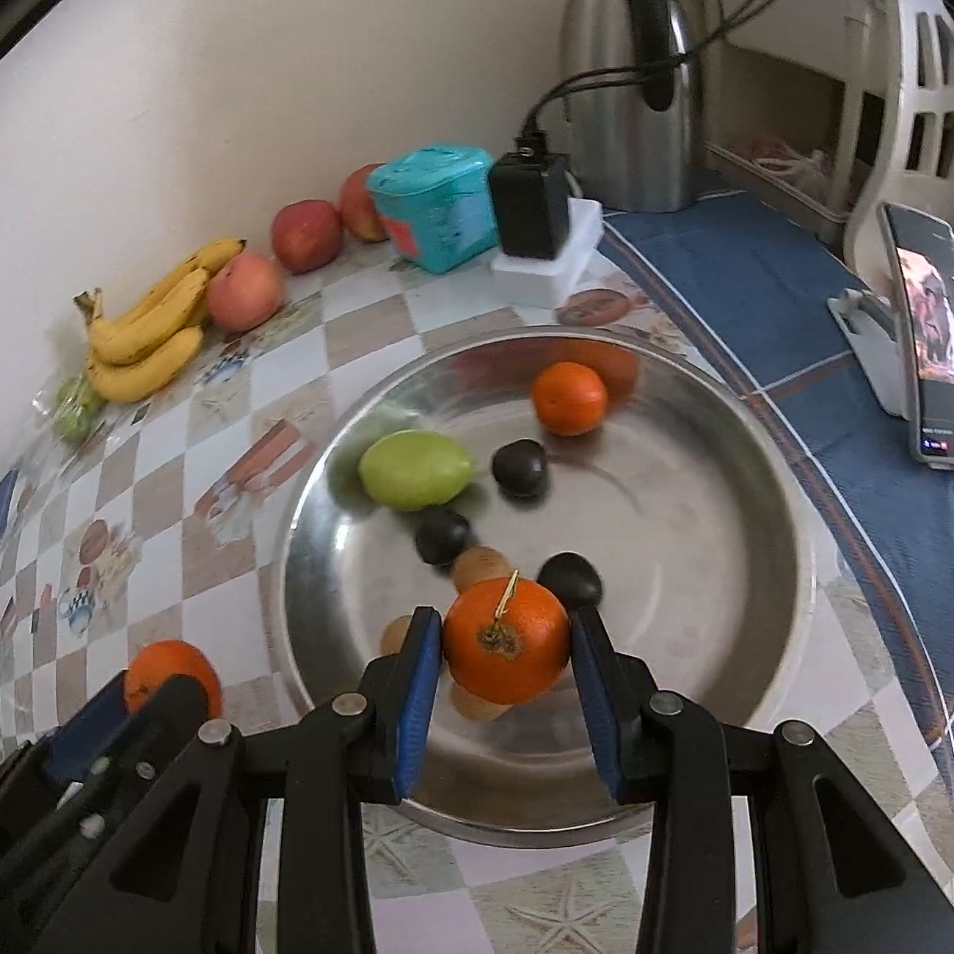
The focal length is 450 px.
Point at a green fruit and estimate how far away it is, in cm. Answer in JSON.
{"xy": [412, 468], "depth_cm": 19.9}
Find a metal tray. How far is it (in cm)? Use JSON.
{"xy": [676, 498], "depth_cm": 20.3}
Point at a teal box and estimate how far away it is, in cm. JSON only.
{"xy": [431, 200], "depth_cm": 25.7}
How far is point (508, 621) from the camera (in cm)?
11.2
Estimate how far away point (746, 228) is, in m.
0.300
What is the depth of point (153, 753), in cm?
7.9
